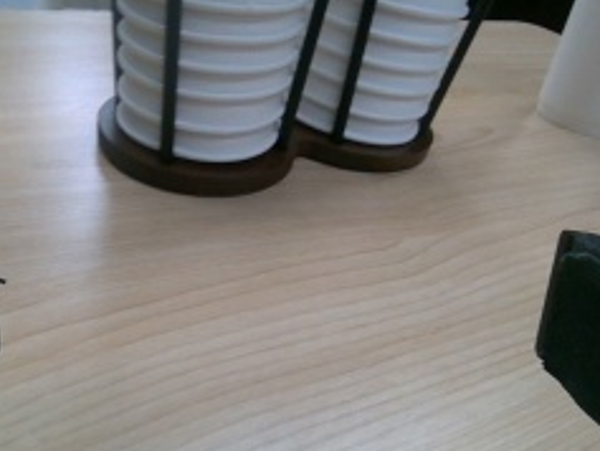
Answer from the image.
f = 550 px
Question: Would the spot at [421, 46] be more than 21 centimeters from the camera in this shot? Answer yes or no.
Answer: Yes.

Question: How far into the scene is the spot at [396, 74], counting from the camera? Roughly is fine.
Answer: 30 centimeters.

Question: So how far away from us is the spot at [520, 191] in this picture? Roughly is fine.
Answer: 34 centimeters.

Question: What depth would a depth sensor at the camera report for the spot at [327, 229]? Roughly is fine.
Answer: 26 centimeters.

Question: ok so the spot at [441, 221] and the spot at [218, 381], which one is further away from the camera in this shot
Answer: The spot at [441, 221].

